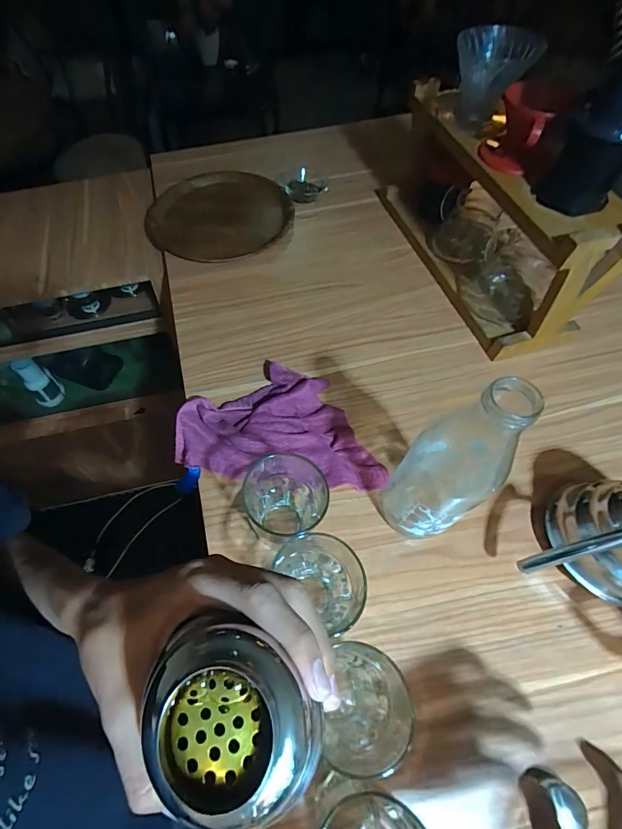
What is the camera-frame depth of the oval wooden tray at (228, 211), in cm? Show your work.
Edges: (145, 231), (292, 201)
Real span parallel to the image plane: about 31.5 cm
Span in pixels = sqrt((292 - 145)^2 + (231 - 201)^2) = 150 px
Focal length: about 400 px
Depth = focal length * real span / span in pixels = 400 * 31.5 / 150 = 84.0 cm
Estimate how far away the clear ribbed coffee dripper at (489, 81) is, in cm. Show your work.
Edges: (536, 33), (460, 126)
Real span parallel to the image plane: about 17.8 cm
Span in pixels = sqrt((536 - 460)^2 + (126 - 33)^2) = 120 px
Depth = focal length * real span / span in pixels = 400 * 17.8 / 120 = 59.3 cm
